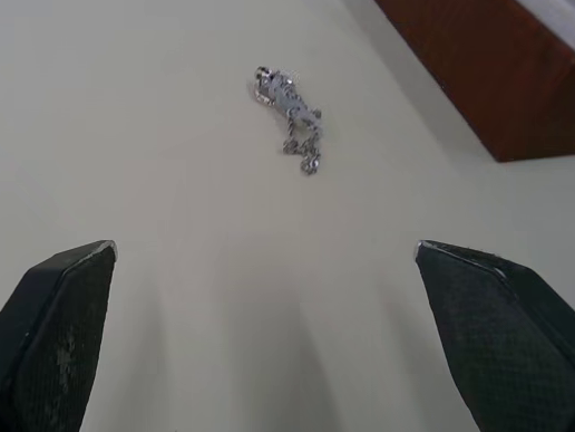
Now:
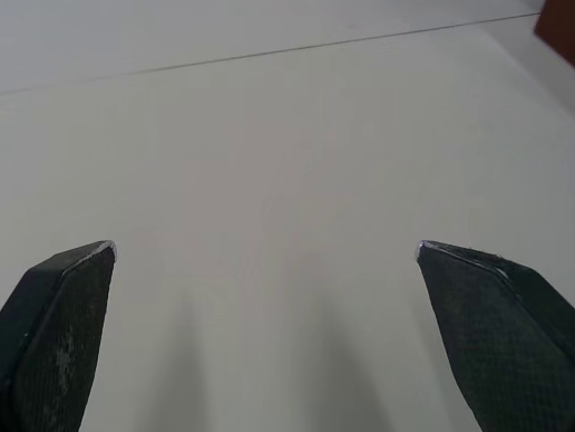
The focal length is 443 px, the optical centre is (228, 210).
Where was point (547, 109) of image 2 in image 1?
[358, 44]
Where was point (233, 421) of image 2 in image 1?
hidden
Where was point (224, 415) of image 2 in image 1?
hidden
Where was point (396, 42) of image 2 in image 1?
out of view
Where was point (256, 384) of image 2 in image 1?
hidden
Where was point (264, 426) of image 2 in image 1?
hidden
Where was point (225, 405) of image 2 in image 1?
hidden
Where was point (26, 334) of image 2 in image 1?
on the gripper
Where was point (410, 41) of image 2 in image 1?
out of view
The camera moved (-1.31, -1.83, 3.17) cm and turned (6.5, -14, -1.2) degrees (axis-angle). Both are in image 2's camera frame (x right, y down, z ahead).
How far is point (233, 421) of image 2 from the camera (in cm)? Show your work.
Match in image 1: hidden, so can't triangulate
Depth ≈ 12.6 cm
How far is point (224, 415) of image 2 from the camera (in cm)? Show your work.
Match in image 1: hidden, so can't triangulate
Depth ≈ 12.8 cm
